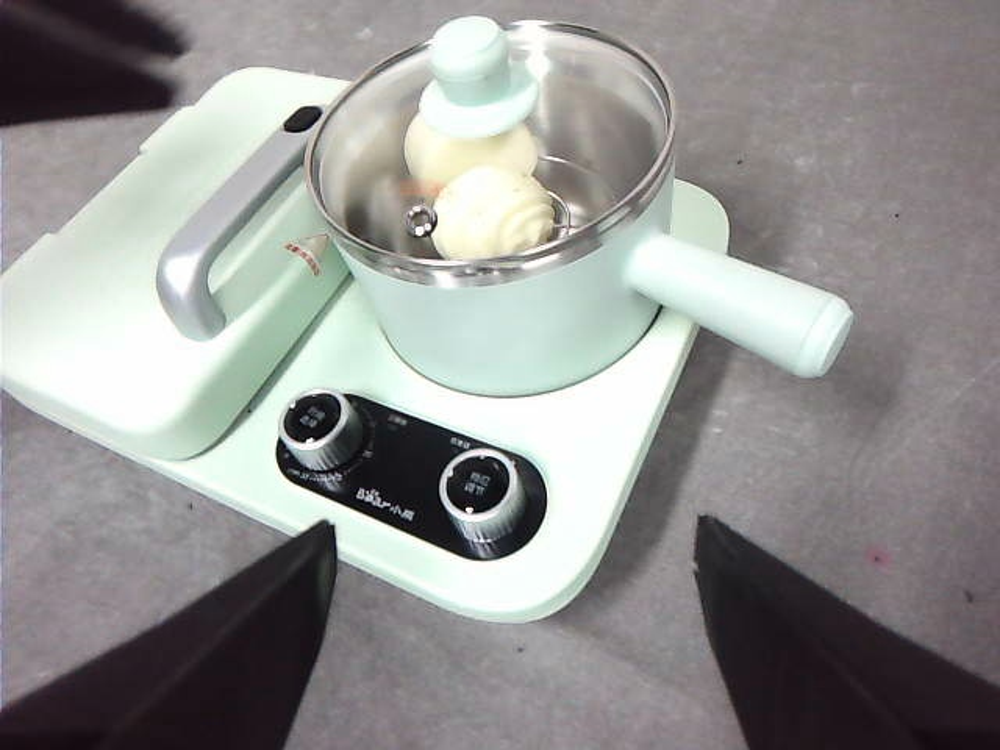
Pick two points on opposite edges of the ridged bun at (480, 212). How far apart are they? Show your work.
True span ≈ 5.4 cm
Edges: (436, 212), (553, 212)
Span in pixels = 553 − 436 = 117 px
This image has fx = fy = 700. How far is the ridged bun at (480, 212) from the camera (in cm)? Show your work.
Distance from the camera = focal length × true span ÷ span in pixels = 700 × 5.4 ÷ 117 = 32.3 cm
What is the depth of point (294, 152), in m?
0.35
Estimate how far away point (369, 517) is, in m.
0.31
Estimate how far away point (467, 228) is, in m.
0.31
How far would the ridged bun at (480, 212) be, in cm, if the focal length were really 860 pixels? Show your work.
Distance from the camera = focal length × true span ÷ span in pixels = 860 × 5.4 ÷ 117 = 39.7 cm
